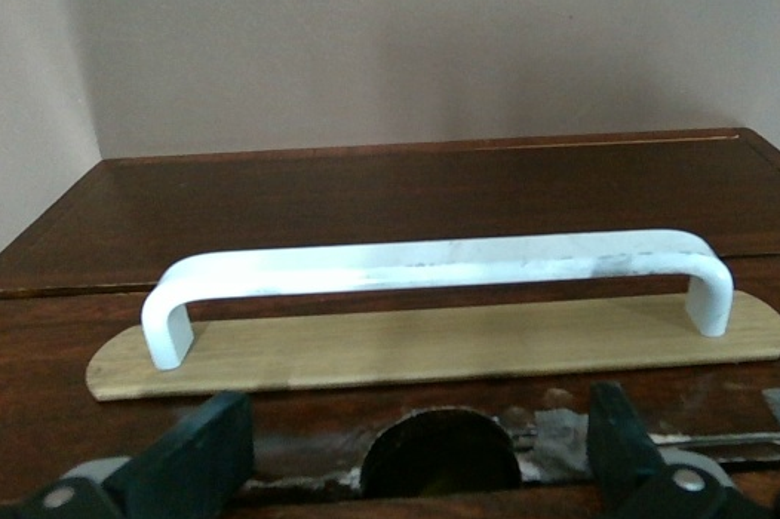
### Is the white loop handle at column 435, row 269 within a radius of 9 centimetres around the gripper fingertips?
Yes

